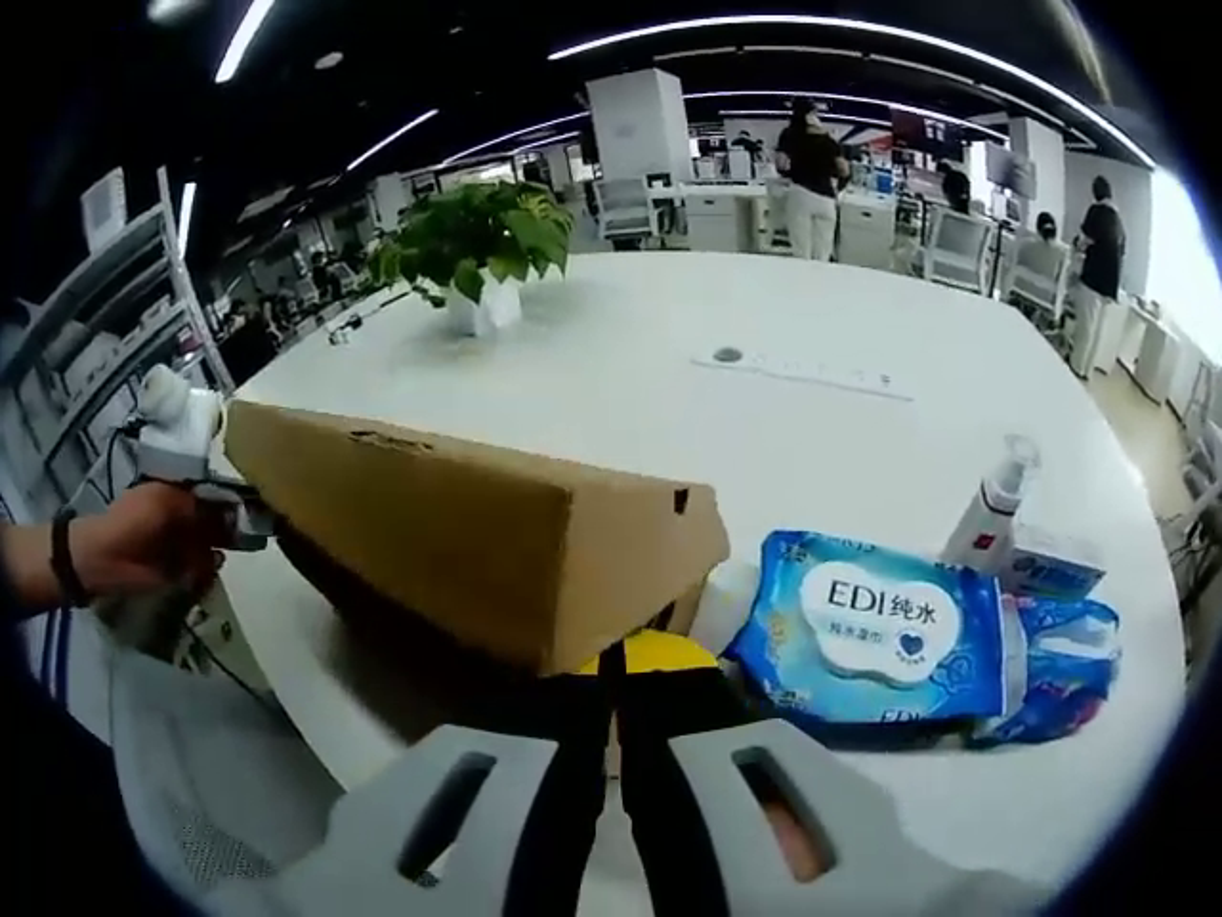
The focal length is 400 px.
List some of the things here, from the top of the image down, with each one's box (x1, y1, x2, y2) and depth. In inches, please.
- white office chair: [594, 178, 659, 243], 111.1 in
- green potted plant: [370, 181, 573, 334], 22.0 in
- white office chair: [330, 262, 361, 296], 178.8 in
- white power strip: [693, 348, 915, 401], 16.5 in
- blue wet wipes pack: [727, 531, 1004, 726], 7.0 in

